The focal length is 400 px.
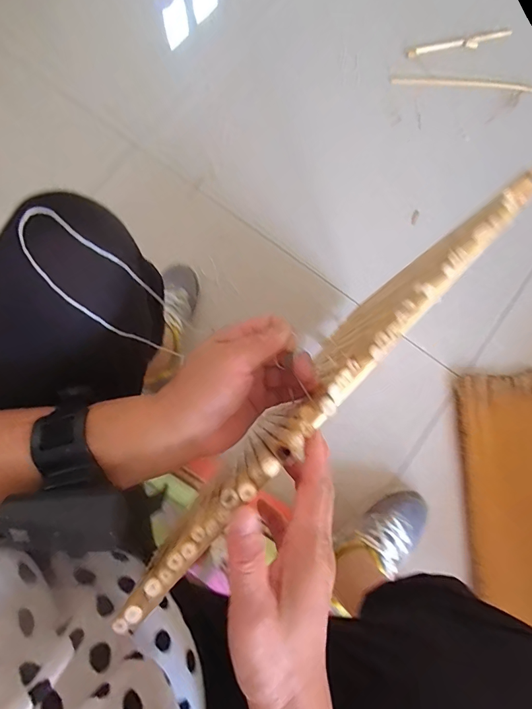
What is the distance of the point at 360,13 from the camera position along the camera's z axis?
87.9 cm

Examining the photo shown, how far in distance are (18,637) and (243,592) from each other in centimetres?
14.8

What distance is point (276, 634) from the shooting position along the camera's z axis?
0.21 m

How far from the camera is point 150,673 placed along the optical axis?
11.32 inches

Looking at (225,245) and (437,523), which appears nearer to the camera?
(437,523)

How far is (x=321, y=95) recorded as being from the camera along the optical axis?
859mm

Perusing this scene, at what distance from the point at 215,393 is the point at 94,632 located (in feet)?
0.61

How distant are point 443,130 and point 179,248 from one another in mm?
626

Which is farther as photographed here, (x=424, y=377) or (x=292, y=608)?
(x=424, y=377)

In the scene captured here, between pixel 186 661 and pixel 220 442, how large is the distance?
20.2 cm

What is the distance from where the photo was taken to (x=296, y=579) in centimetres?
22.2

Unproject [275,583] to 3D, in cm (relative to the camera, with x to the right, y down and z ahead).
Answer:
(0.5, 12.7, 22.2)

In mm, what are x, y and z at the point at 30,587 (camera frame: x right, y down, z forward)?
(-160, 158, 270)

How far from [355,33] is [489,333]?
0.71 meters

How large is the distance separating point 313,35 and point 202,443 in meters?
0.97

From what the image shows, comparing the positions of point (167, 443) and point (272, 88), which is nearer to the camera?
point (167, 443)

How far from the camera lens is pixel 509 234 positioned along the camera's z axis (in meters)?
0.81

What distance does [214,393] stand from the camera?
0.27 meters

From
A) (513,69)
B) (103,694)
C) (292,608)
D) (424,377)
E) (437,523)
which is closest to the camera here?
(292,608)

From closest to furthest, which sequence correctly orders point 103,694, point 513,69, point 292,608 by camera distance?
point 292,608, point 103,694, point 513,69

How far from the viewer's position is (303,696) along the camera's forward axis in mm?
210

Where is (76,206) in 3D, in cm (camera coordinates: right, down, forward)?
(-15.1, -11.8, 31.8)

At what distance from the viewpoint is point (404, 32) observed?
0.88 metres
